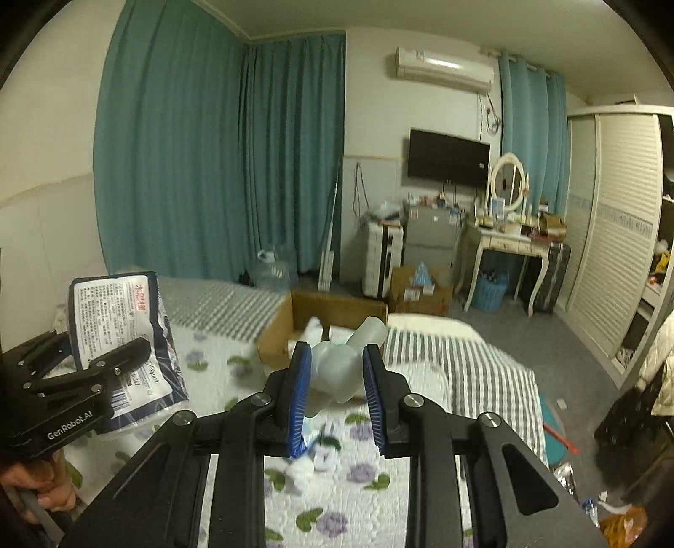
(1) Find a cardboard box. Give the pixel, then the depth in centimeters. Answer in JSON.
Solution: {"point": [276, 333], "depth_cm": 52.0}
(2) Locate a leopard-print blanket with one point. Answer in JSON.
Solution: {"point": null}
